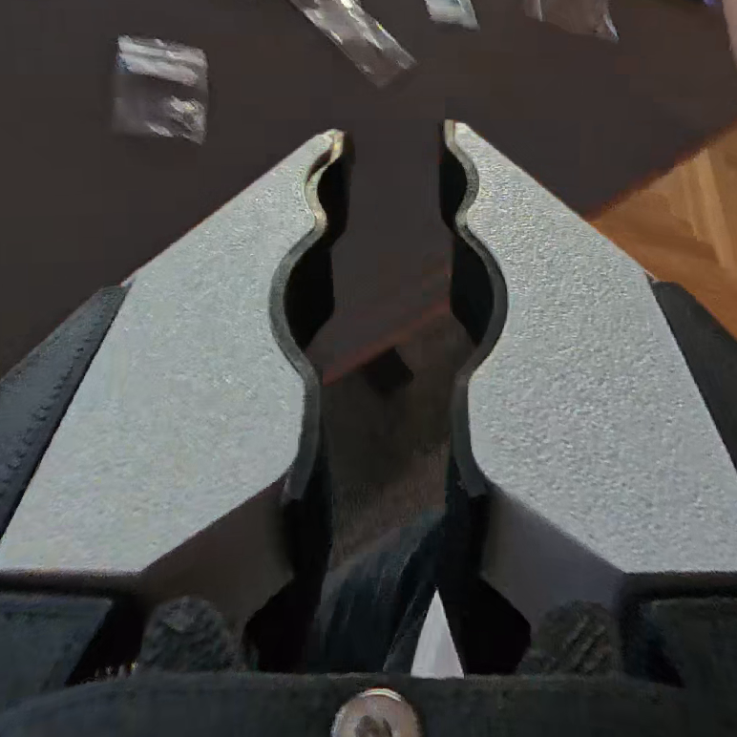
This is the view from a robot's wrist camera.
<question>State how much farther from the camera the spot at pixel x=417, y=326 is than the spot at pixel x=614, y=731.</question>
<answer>28.5 cm.</answer>
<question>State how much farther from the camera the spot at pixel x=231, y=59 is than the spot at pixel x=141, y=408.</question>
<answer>28.3 cm.</answer>
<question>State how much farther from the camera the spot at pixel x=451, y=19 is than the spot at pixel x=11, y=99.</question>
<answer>12.9 cm.</answer>
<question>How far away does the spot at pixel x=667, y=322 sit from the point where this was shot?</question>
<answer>8.8 cm.</answer>
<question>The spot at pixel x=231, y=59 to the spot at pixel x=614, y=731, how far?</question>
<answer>37.0 cm.</answer>
